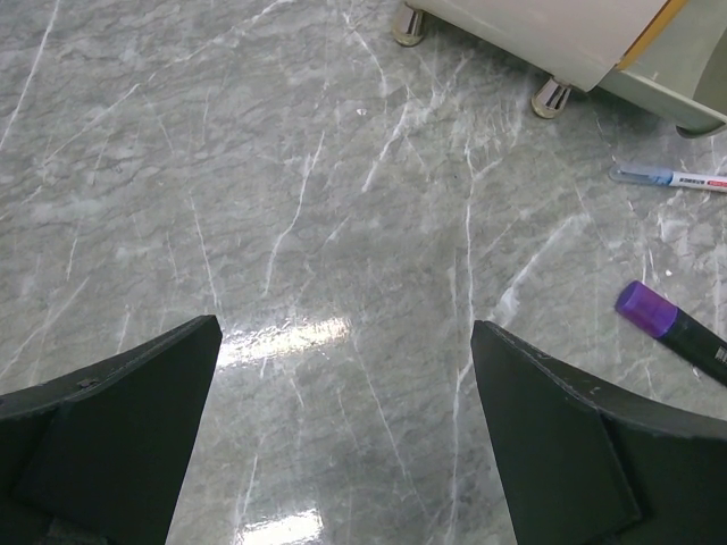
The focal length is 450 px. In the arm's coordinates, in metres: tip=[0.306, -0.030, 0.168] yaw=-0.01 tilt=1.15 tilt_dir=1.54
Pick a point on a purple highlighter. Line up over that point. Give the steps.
Purple highlighter: pixel (640, 305)
Where the gripper would land: (348, 363)
Gap right in the picture ≈ 0.196 m
Gap up in the picture ≈ 0.038 m
Picture right, in the arm's axes = (cos(yaw), sin(yaw)) = (cos(-0.01), sin(-0.01)) = (1.000, -0.010)
Picture up, in the arm's axes = (-sin(yaw), cos(yaw)) = (0.010, 1.000)
Move = gap right × picture right + gap up × picture up = 0.196 × (1.000, -0.010) + 0.038 × (0.010, 1.000) = (0.196, 0.036) m
Target = tip + move = (0.306, -0.030) + (0.196, 0.036) = (0.502, 0.006) m
Distance to move = √(0.196² + 0.036²) = 0.199 m
Lined up before moving (within 0.02 m)? 0.199 ≥ 0.02, so no
